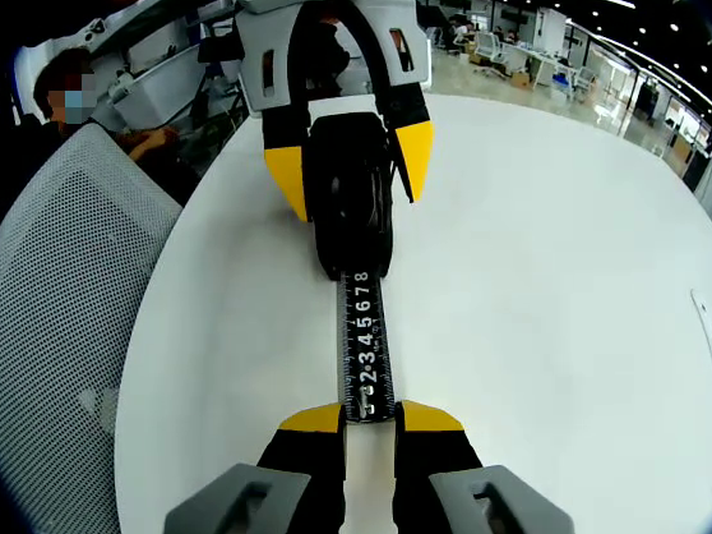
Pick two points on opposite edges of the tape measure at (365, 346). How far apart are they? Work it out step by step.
Physical size: about 2.3 cm
Endpoints: (342, 349), (387, 344)
Size in the image = sqrt((387 - 342)^2 + (349 - 344)^2) = 45 px
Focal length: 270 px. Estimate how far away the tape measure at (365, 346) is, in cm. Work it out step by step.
Distance = focal length * physical size / size in the image = 270 * 2.3 / 45 = 13.8 cm
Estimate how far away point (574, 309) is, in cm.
14.5
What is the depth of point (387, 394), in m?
0.117
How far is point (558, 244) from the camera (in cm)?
17.6
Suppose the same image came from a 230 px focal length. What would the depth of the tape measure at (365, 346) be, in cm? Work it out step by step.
Distance = focal length * physical size / size in the image = 230 * 2.3 / 45 = 11.8 cm
